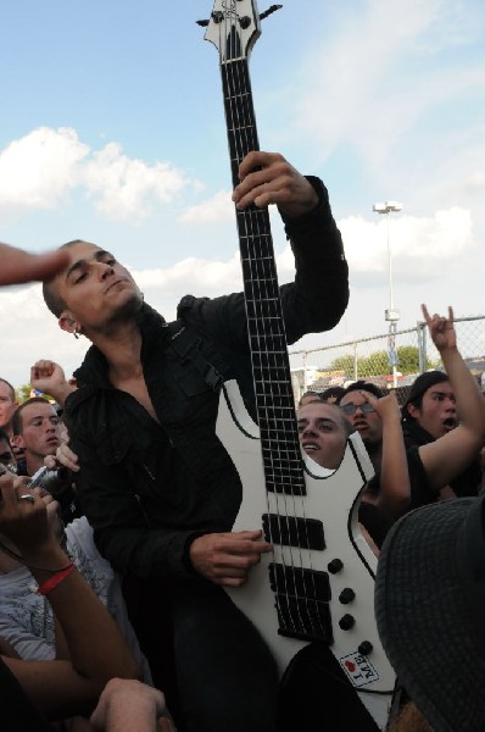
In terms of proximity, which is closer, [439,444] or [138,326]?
[138,326]

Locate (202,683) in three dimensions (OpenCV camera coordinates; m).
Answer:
(-0.11, 0.92, 2.19)

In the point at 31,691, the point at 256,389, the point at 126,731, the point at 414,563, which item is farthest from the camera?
the point at 256,389

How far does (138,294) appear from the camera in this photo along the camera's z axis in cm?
267

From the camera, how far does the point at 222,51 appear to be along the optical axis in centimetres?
253

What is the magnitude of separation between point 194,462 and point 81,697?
0.78 m

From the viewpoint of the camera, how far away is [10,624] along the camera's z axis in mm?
2334

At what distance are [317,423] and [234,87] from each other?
173cm

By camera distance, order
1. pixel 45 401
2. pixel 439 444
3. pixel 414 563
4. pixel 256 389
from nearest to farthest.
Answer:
pixel 414 563 < pixel 256 389 < pixel 439 444 < pixel 45 401

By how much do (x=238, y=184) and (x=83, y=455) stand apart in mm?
1063

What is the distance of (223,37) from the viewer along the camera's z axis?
254 centimetres

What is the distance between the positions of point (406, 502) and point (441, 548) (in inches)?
93.7

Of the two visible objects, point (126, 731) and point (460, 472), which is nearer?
point (126, 731)

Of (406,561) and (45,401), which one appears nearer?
(406,561)

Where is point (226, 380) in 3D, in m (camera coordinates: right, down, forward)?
(-0.06, 0.05, 2.56)

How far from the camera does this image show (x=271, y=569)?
2.35 metres

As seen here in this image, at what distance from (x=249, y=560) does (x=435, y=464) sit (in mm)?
1530

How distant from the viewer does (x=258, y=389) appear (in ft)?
7.97

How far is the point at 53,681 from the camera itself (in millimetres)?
2033

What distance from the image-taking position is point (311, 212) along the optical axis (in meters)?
2.26

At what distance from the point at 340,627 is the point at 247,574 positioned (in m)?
0.33

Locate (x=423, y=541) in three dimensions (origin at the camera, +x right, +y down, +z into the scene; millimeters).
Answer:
(218, 211, 914)

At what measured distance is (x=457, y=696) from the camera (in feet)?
2.60
